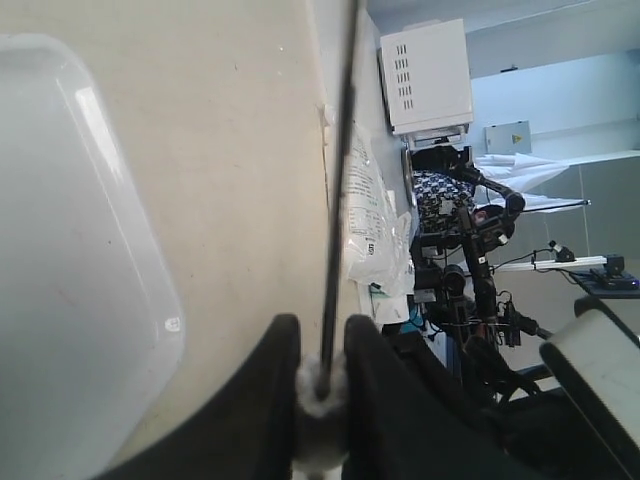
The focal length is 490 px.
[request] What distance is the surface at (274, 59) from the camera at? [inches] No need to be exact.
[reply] 23 inches.
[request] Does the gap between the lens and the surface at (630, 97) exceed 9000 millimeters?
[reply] No.
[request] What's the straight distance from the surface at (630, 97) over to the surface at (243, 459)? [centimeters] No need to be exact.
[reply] 549 centimeters.
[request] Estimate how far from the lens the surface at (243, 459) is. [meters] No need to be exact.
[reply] 0.06 meters.
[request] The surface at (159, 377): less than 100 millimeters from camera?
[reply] No.
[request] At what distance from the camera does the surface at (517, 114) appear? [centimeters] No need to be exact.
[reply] 480 centimeters.
